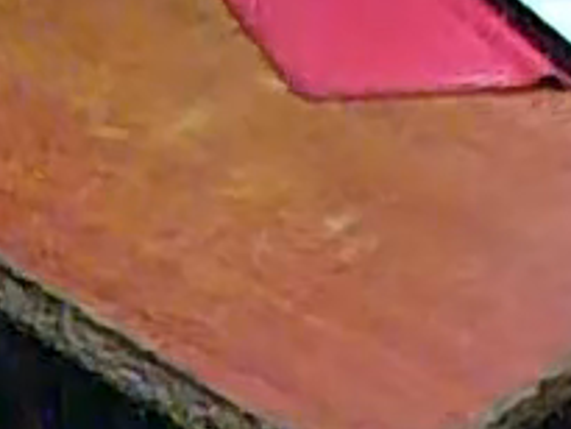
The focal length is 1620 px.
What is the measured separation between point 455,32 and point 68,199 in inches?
6.92

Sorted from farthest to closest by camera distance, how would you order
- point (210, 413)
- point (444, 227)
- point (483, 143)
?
point (483, 143) > point (444, 227) > point (210, 413)

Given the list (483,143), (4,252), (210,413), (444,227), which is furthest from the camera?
(483,143)

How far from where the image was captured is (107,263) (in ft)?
1.386

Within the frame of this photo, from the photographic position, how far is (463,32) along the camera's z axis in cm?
56.9

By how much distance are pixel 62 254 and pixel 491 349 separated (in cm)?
11.3

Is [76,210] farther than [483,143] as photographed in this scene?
No

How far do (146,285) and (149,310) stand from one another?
1.2 cm

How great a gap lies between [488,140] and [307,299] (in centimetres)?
11.9

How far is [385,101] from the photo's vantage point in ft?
1.733

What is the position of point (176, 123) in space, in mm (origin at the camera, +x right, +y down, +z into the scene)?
(-33, -28, 498)

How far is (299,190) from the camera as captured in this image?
1.537 feet

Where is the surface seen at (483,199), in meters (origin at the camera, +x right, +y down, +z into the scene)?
(0.058, -0.005, 0.486)

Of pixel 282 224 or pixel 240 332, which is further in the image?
pixel 282 224

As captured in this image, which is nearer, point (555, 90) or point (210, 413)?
point (210, 413)

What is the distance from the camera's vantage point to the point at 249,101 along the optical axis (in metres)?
0.518

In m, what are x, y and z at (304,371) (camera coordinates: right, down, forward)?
(0.005, 0.038, 0.394)

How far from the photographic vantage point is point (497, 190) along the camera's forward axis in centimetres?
49.2

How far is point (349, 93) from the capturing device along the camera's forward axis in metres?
0.531

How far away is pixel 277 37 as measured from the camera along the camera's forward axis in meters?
0.564

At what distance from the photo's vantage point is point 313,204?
46.2 centimetres

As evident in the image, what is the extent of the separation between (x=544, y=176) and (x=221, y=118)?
0.100m

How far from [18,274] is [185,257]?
0.148 ft
